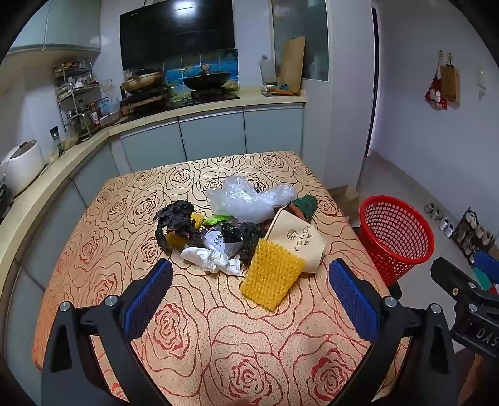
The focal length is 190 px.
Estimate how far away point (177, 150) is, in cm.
102.0
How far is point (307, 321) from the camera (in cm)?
20.5
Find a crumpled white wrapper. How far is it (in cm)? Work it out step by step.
Location: (212, 259)
Endpoints: (209, 272), (213, 249)
Apparent span = sqrt((213 - 209)**2 + (272 - 249)**2) = 23 px
Real span ~ 3.2 cm
Depth = focal length * real span / apparent span = 190 * 3.2 / 23 = 26.4 cm
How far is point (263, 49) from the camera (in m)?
1.168
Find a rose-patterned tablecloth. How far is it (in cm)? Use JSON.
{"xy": [193, 337], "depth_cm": 19.4}
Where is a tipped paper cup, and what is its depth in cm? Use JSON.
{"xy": [296, 240], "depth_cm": 26.0}
